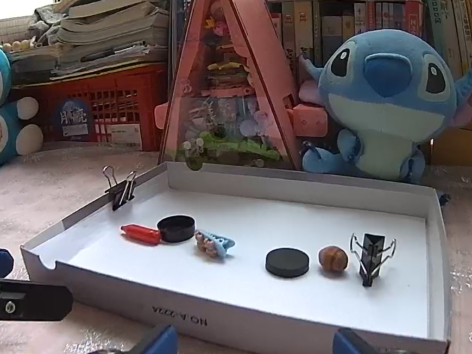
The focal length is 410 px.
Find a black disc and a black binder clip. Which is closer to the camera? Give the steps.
Black disc: at (289, 263), depth ≈ 30.4 cm
Black binder clip: at (120, 192), depth ≈ 38.4 cm
Compare the depths: 30.4 < 38.4
Answer: black disc
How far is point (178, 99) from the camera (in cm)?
45.0
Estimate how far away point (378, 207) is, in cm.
39.2
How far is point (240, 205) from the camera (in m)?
0.42
